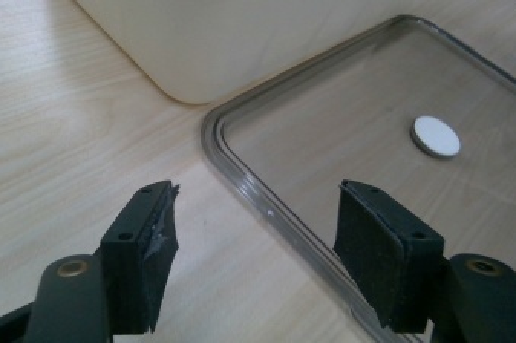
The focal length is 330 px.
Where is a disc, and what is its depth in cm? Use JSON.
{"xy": [435, 137], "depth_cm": 23.7}
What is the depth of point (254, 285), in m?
0.157
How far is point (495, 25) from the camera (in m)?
0.388
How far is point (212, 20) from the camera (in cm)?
15.1
